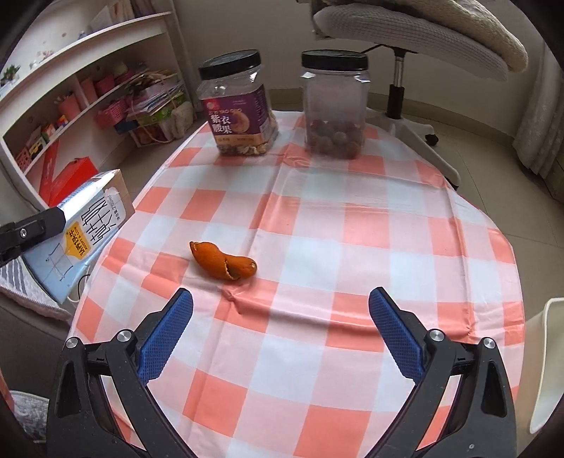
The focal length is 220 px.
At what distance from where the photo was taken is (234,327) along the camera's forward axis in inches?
7.61

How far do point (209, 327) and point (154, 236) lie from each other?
0.163 m

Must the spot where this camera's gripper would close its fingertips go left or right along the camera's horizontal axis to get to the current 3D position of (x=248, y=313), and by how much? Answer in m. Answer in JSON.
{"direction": "left", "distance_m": 0.034}

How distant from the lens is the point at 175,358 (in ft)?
0.575

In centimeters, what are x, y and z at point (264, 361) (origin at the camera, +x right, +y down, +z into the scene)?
(-1.6, 11.8, 17.1)

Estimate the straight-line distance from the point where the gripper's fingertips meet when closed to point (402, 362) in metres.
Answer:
0.081

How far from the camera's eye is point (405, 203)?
0.822 ft

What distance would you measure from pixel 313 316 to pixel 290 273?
0.167 ft

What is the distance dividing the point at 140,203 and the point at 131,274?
14.6 centimetres

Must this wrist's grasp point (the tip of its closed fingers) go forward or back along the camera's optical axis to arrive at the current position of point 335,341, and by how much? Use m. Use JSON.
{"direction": "forward", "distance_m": 0.045}

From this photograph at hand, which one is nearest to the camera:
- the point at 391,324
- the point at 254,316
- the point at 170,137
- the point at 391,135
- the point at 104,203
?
the point at 391,324

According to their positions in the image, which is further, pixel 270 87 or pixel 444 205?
pixel 270 87

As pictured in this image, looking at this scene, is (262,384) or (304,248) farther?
(304,248)

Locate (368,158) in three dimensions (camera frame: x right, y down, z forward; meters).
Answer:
(0.135, -0.113, 0.309)

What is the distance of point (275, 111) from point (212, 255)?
1.196ft

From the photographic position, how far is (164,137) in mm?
1020

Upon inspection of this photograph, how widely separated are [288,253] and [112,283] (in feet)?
0.832

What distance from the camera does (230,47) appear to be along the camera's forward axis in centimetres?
83.9

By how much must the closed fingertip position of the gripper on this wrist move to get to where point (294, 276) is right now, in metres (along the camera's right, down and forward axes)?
(0.012, 0.010, 0.088)

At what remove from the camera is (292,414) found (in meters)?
0.138

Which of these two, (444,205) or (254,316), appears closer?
(254,316)

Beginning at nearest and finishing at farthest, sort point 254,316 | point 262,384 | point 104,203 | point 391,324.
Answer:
point 391,324 → point 104,203 → point 262,384 → point 254,316

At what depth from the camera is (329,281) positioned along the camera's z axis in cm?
20.9

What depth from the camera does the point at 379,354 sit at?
15.9cm

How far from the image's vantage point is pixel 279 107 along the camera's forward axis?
108.5 centimetres

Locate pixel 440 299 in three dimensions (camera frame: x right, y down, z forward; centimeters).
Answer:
(16.5, 7.2, 17.4)

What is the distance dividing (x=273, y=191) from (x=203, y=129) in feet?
0.980
